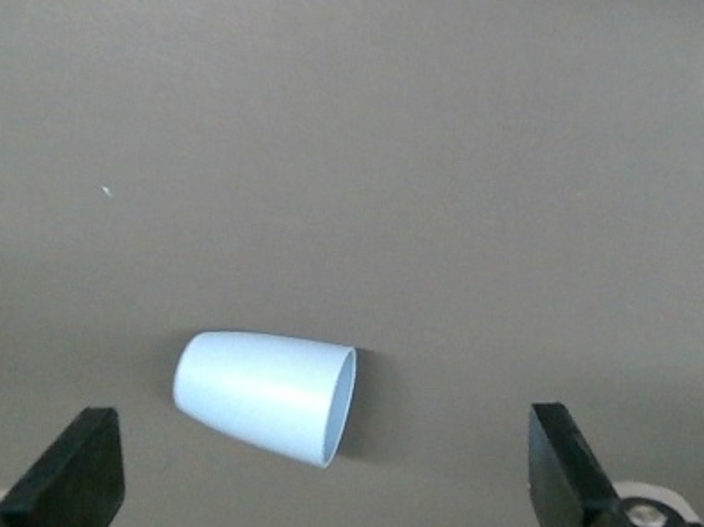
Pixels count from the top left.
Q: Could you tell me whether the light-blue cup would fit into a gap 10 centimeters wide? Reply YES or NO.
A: YES
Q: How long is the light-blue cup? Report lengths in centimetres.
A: About 12.0 centimeters
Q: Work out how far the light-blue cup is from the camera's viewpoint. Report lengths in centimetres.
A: About 43.6 centimeters
